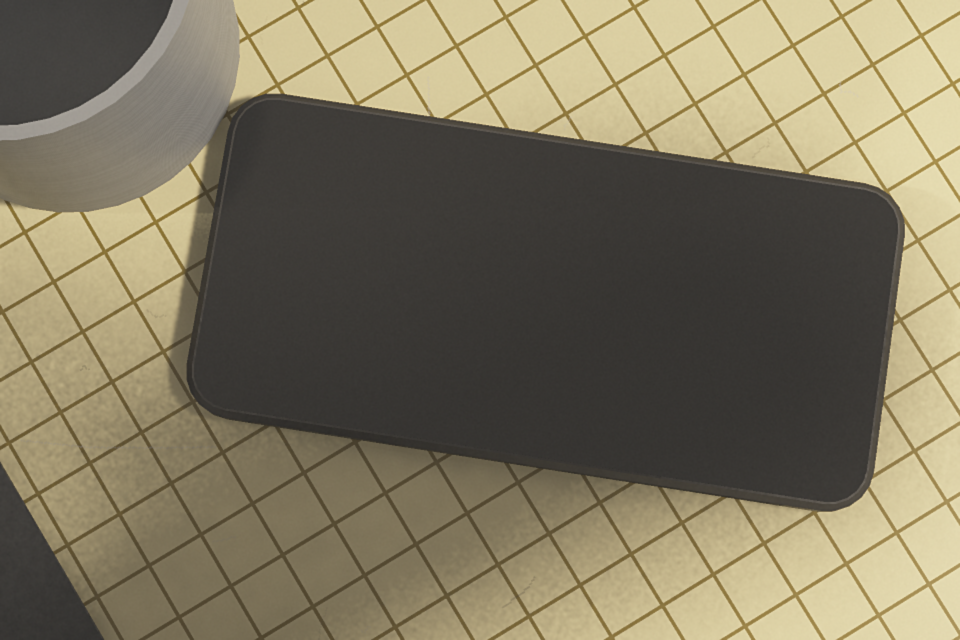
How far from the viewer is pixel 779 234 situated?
18.74 inches

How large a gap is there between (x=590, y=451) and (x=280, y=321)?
0.077 m

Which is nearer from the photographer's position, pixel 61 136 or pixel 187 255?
pixel 61 136

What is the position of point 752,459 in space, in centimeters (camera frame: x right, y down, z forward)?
(6.2, 3.2, 46.9)

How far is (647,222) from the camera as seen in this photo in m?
0.476

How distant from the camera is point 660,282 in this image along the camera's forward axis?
0.474 metres

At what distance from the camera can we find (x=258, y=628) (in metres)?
0.471

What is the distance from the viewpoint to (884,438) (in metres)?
0.478

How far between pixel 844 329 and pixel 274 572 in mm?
142

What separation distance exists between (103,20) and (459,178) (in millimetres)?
92

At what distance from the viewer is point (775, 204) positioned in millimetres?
477

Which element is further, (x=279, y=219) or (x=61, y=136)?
(x=279, y=219)

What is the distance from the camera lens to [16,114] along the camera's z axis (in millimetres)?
483

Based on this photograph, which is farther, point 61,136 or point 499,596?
point 499,596

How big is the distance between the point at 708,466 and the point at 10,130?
17.2 cm

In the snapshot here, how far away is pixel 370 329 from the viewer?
1.550ft

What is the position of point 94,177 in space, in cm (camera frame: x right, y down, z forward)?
(-8.4, -3.1, 45.3)

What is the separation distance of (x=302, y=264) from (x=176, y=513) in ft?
0.210

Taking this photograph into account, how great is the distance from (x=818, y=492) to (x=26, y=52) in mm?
210

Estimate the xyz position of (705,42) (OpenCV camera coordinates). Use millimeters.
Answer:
(53, -66, 490)

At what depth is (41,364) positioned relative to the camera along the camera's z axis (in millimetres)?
479
